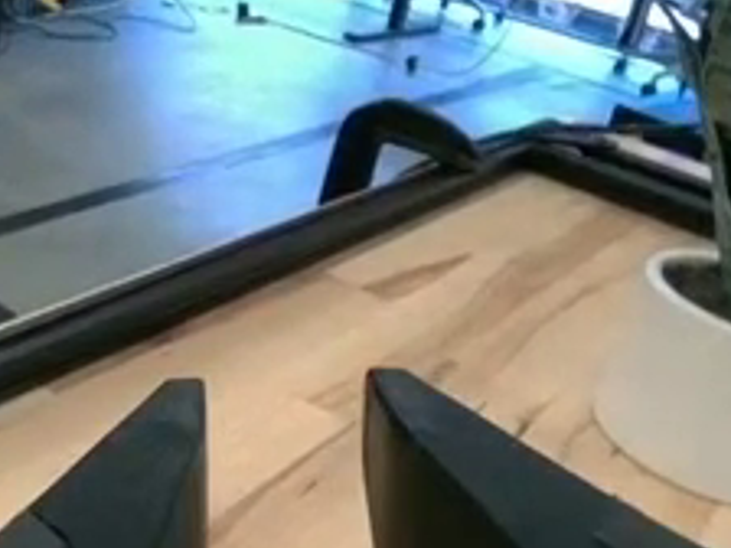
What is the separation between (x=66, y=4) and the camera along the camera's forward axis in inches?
175.82

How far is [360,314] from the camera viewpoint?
55.0 centimetres

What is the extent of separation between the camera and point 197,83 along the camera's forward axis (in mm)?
3912

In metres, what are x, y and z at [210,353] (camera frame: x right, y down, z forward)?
(-0.072, 0.036, 0.478)

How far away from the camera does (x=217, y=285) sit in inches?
20.38

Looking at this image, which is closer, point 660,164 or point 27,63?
point 660,164

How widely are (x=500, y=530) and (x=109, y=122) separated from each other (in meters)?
3.406

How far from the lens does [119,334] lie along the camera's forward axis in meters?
0.462

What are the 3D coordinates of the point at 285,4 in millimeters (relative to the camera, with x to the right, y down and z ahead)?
(-400, -1304, 5095)

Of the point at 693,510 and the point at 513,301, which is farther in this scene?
the point at 513,301

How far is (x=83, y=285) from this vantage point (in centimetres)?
232.0

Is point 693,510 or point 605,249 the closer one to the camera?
point 693,510

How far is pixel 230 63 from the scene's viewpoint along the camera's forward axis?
422.7 cm

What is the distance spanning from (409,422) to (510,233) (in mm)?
618

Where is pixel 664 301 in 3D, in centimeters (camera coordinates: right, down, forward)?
(12.2, 1.1, 47.1)

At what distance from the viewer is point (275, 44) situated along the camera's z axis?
4.652m

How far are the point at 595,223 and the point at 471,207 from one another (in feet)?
0.300

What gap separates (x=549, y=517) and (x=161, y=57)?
421.1cm

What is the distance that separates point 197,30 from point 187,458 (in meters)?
4.678

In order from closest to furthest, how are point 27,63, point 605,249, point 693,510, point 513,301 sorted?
point 693,510
point 513,301
point 605,249
point 27,63

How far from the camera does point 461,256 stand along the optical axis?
65.2 centimetres

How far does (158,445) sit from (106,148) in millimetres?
3154

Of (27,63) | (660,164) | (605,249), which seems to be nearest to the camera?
(605,249)
